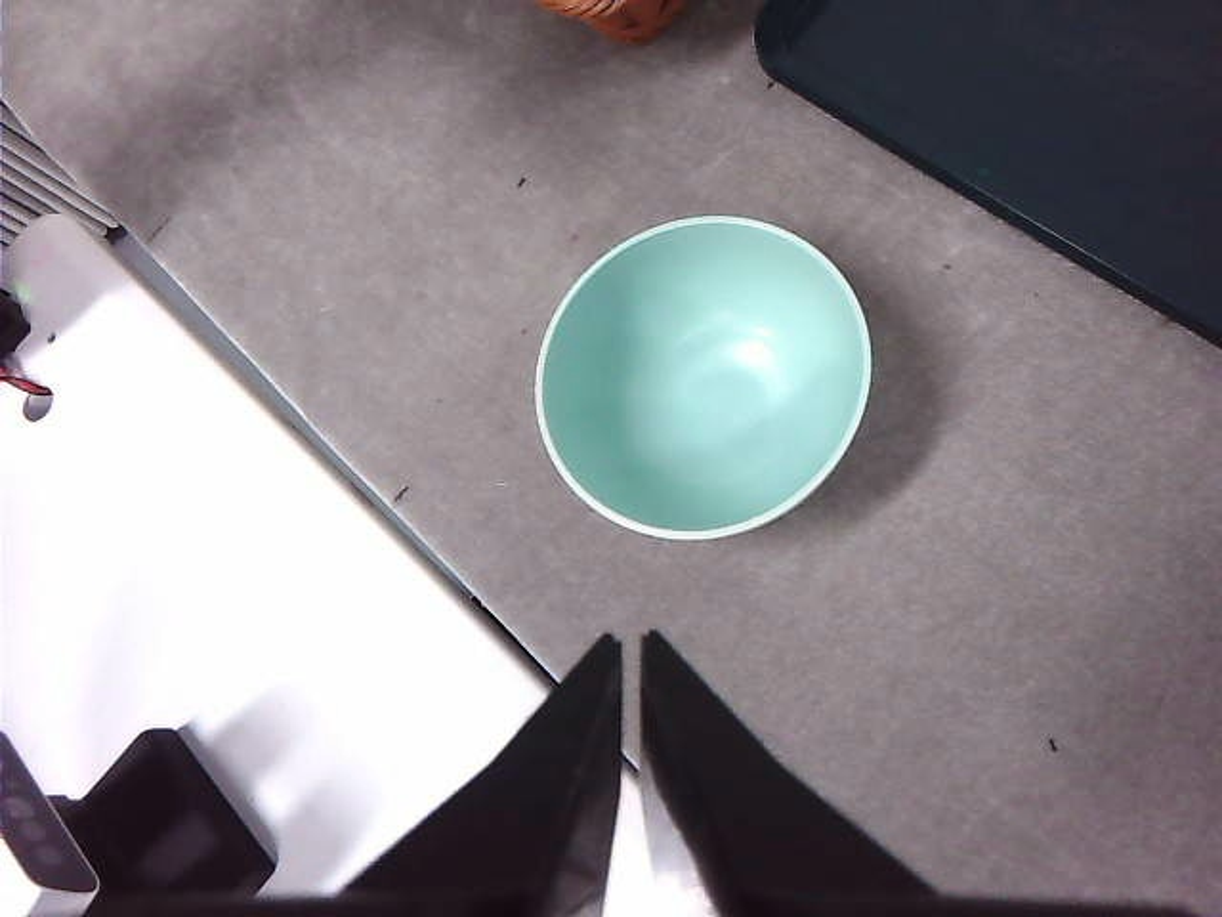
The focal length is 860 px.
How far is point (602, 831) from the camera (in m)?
0.099
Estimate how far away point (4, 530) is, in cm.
44.5
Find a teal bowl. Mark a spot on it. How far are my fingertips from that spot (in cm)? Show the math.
Where the fingertips would meet: at (633, 662), depth: about 12.3 cm
Teal bowl: at (701, 381), depth: about 36.1 cm
Ahead = object depth - fingertip depth = 36.1 - 12.3 = 23.8 cm
Right of the fingertips: about 3.1 cm
Down from the fingertips: about -6.1 cm
Straight-line distance = sqrt(ahead^2 + right^2 + down^2) = sqrt(23.8^2 + 3.1^2 + (-6.1)^2) = 24.8 cm
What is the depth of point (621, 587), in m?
0.349
